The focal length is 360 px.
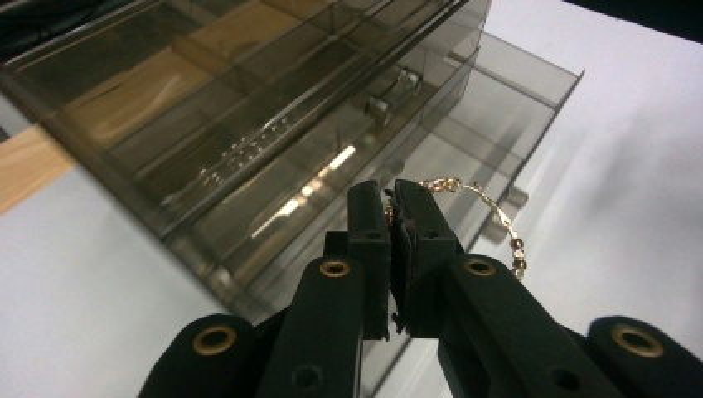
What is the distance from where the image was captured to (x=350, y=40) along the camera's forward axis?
21.3 cm

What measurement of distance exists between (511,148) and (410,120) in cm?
10.0

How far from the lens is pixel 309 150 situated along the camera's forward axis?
0.15 metres

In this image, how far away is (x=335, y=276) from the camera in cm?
7.3

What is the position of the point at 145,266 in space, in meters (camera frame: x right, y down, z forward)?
(-0.125, 0.040, 0.217)

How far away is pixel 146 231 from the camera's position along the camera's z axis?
0.369 feet

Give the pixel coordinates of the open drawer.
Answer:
(514,100)

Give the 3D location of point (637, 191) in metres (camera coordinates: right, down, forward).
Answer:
(0.196, -0.005, 0.245)

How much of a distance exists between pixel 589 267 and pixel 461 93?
15.3cm

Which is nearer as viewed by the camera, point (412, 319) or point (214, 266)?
point (412, 319)

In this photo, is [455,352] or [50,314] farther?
[50,314]

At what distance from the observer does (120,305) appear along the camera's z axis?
203 mm

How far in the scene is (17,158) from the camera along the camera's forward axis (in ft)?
0.95

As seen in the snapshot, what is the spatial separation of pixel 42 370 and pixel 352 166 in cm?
19.2

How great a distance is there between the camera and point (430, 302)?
8.2 centimetres

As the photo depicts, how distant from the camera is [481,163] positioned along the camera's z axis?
0.846ft

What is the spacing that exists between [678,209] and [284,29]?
0.926 feet

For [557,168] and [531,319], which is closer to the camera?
[531,319]

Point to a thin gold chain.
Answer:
(518, 244)
